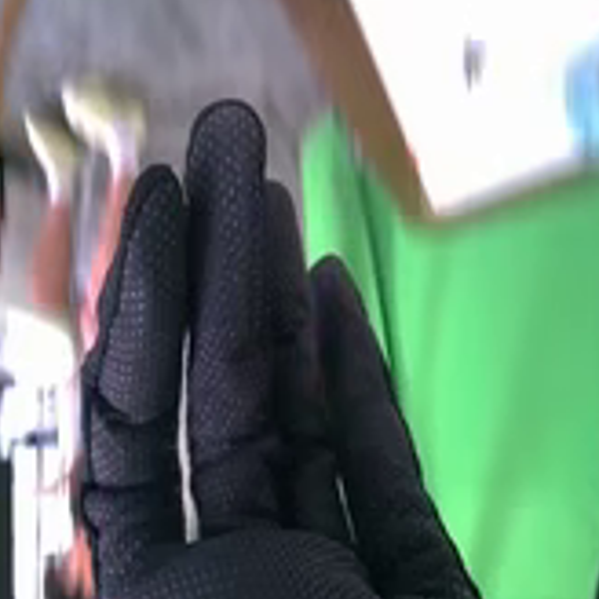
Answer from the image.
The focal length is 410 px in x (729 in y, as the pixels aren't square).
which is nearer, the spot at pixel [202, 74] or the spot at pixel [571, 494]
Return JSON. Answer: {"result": "spot at pixel [571, 494]"}
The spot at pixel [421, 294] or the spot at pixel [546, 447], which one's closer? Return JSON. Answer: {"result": "spot at pixel [546, 447]"}
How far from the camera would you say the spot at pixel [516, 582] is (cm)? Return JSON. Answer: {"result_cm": 104.9}
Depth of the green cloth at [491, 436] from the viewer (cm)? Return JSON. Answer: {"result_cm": 113.1}
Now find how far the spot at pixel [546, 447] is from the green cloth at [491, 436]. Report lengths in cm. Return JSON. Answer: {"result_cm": 13.2}
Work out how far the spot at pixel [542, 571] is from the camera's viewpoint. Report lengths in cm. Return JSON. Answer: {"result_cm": 102.0}
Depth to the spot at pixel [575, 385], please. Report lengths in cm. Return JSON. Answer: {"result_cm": 103.5}
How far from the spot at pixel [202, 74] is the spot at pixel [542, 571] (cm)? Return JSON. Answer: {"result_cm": 139.8}
